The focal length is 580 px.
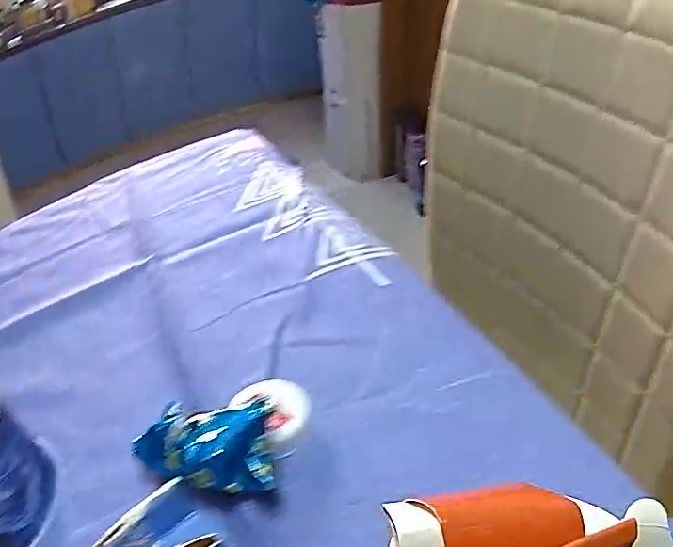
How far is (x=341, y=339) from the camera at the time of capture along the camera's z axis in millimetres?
315

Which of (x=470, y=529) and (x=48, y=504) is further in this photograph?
(x=48, y=504)

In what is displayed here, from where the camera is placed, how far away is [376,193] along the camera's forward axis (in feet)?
6.964

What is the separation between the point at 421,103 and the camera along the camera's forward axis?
196.0 cm

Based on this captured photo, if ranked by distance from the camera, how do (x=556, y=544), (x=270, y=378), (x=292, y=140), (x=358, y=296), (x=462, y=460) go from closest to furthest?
(x=556, y=544) < (x=462, y=460) < (x=270, y=378) < (x=358, y=296) < (x=292, y=140)

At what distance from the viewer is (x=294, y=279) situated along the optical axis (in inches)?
14.42

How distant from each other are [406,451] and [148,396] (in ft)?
0.476

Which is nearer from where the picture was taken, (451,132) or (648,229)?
(648,229)

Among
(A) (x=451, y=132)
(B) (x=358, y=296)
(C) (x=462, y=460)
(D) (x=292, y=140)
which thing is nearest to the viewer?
(C) (x=462, y=460)

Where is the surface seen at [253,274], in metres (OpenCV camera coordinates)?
(-0.054, -0.001, 0.376)

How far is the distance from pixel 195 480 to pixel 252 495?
1.10 inches

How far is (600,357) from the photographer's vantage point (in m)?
0.447

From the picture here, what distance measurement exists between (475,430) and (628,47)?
0.299m

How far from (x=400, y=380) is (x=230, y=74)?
2997 millimetres

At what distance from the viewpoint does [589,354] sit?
18.04 inches

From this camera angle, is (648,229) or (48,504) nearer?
(48,504)

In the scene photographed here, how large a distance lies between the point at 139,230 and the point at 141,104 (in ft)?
8.892

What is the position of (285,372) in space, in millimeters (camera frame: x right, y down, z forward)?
(-27, 50, 300)

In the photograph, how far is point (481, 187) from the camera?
0.536 metres

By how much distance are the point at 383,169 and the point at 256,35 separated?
129.7 cm

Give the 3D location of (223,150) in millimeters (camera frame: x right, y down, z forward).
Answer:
(-115, -126, 567)

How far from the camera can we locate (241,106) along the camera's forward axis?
3.107 metres

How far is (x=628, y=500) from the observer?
21.3 cm
